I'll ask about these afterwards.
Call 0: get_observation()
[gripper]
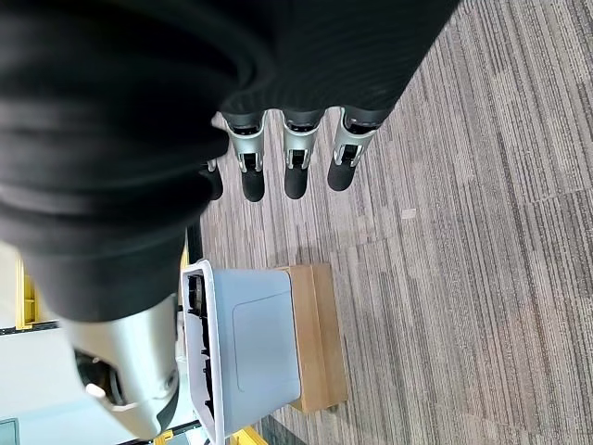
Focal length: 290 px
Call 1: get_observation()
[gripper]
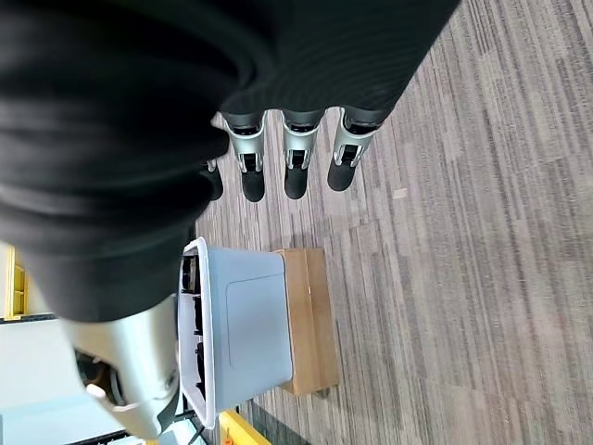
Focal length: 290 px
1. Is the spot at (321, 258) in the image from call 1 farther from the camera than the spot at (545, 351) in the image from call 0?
Yes
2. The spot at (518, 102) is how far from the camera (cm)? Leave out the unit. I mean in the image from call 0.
49.6
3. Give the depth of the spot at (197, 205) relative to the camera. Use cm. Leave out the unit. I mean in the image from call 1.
6.5
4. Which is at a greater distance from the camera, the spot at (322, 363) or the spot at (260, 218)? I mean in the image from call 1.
spot at (260, 218)
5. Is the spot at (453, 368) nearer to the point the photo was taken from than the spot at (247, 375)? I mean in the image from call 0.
Yes
